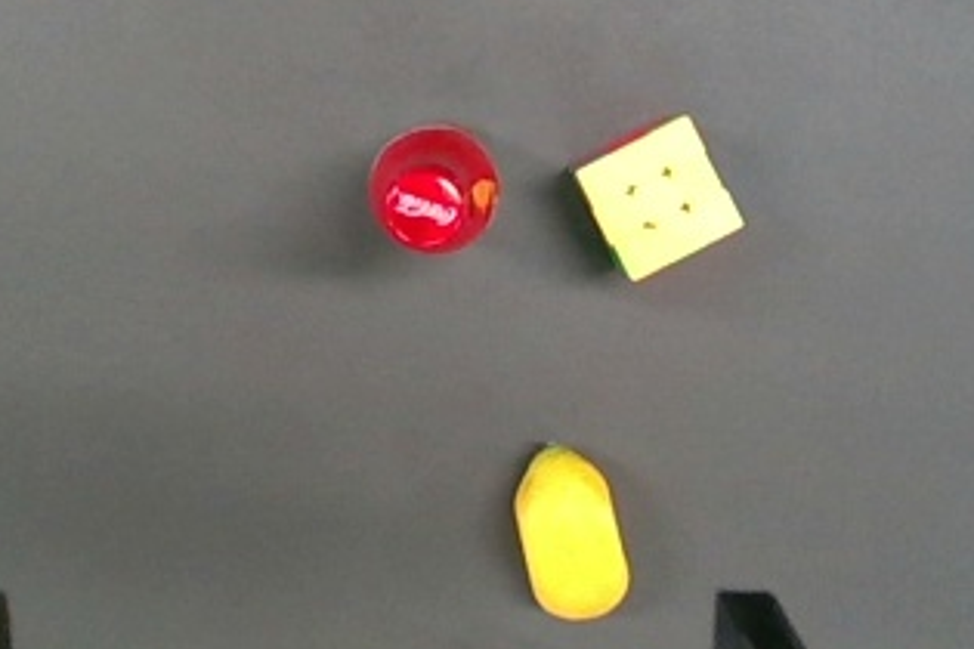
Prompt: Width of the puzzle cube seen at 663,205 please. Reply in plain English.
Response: A grasp on the puzzle cube seen at 663,205 requires a jaw opening of about 56 mm.

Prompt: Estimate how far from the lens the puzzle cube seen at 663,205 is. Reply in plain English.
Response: The estimated depth of the puzzle cube seen at 663,205 from the camera is 527 mm.

